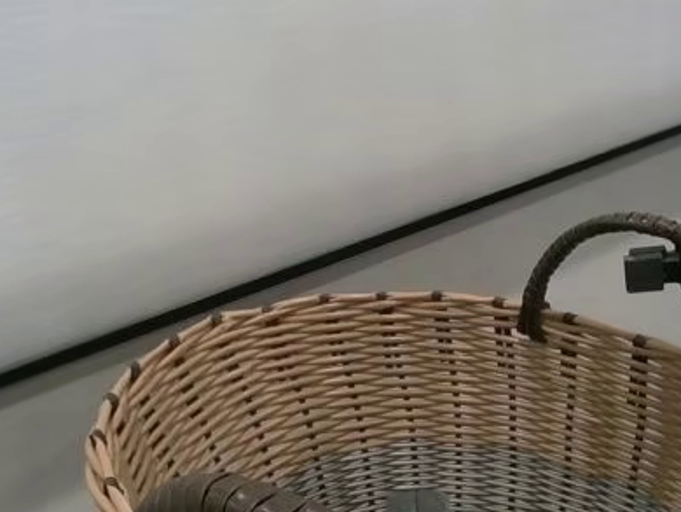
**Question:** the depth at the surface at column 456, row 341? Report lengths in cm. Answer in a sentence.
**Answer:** Relative to the camera, the surface at column 456, row 341 sits at a depth of 46.0 centimetres.

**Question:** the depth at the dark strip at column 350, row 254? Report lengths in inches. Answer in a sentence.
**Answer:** From where the picture was taken, the dark strip at column 350, row 254 is about 24.6 inches away.

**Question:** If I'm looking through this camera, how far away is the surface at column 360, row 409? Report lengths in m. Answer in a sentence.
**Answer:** The z-distance from the camera to the surface at column 360, row 409 is 0.474 metres.

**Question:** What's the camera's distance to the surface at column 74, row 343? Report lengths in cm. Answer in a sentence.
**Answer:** Looking through the camera, the surface at column 74, row 343 is about 49.1 centimetres away.

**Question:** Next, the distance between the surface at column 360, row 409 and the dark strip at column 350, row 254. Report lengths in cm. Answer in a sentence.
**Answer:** The distance from the surface at column 360, row 409 to the dark strip at column 350, row 254 is 18.7 centimetres.

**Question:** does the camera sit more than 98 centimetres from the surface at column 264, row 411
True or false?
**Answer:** false

